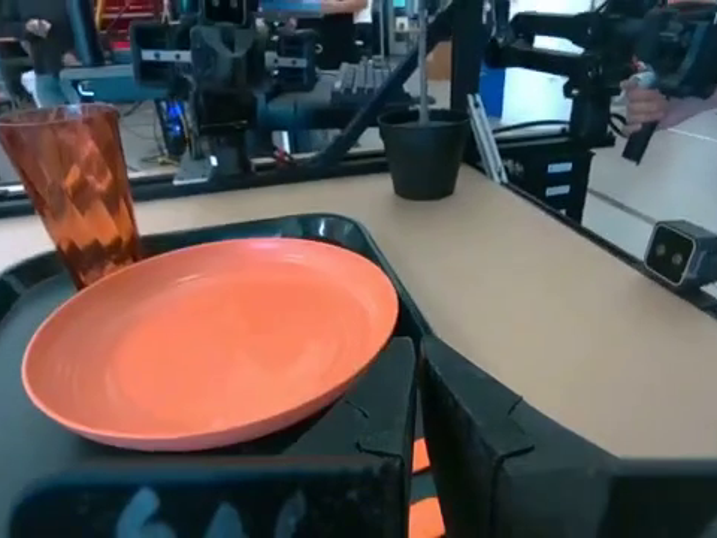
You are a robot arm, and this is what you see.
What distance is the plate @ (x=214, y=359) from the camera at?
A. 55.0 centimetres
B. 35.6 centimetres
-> B
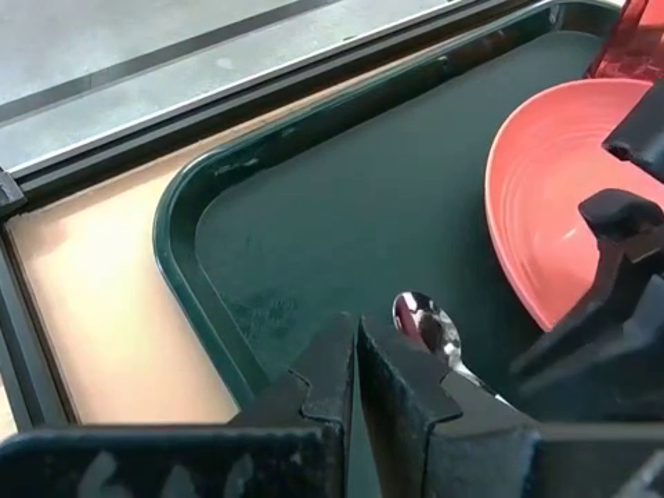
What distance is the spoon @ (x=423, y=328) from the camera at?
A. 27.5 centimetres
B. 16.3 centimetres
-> A
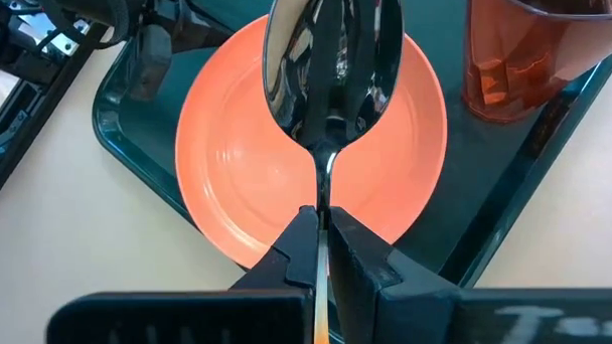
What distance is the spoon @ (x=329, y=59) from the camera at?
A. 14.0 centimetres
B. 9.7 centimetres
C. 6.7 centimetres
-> B
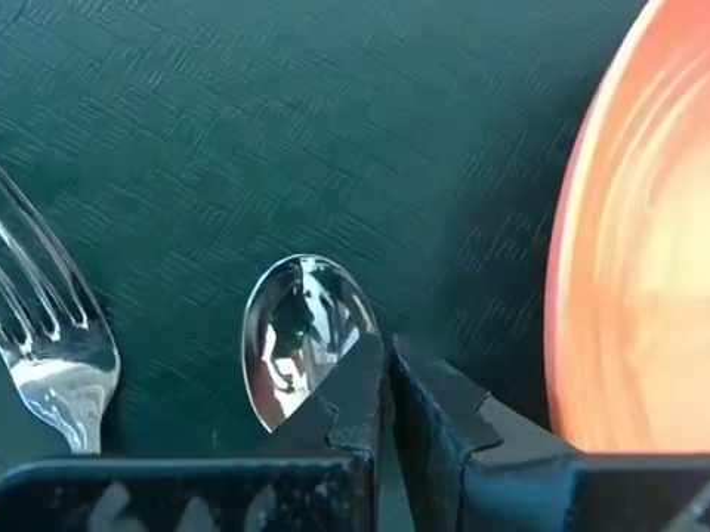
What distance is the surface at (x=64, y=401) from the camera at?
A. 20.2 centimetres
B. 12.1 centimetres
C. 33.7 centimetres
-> B
